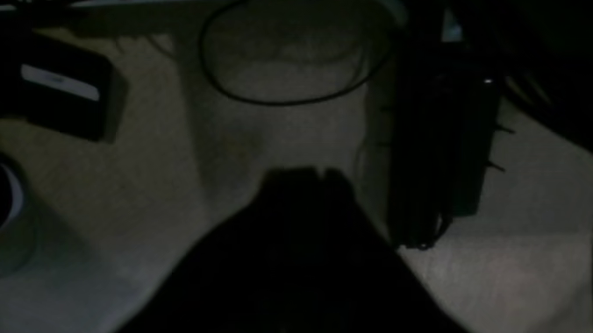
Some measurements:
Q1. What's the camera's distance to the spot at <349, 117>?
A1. 67.5 centimeters.

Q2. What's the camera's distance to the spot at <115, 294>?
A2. 84.0 centimeters.

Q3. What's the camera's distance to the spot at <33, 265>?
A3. 81.2 centimeters.

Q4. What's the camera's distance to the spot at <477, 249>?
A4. 81.2 centimeters.

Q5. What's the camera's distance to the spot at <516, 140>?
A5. 72.1 centimeters.

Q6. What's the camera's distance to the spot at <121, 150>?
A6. 70.5 centimeters.

